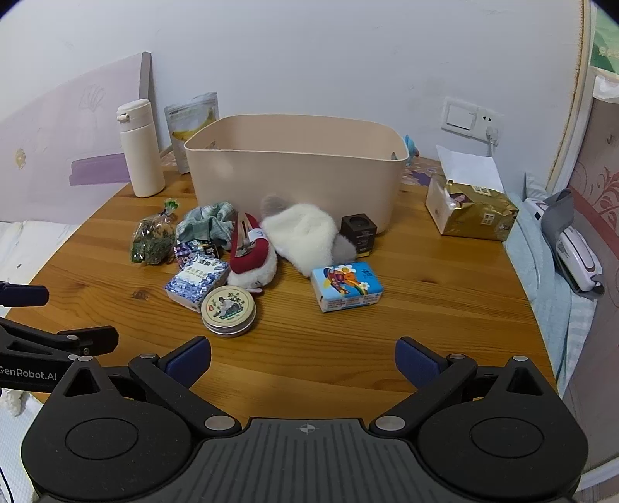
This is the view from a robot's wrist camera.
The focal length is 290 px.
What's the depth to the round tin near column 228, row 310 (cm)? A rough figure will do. 27 centimeters
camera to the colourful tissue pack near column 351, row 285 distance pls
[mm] 293 millimeters
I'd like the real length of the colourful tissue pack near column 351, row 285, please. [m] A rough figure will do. 0.07 meters
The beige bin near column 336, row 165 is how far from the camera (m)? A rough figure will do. 0.31 meters
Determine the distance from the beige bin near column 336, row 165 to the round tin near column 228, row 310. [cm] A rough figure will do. 19 centimeters
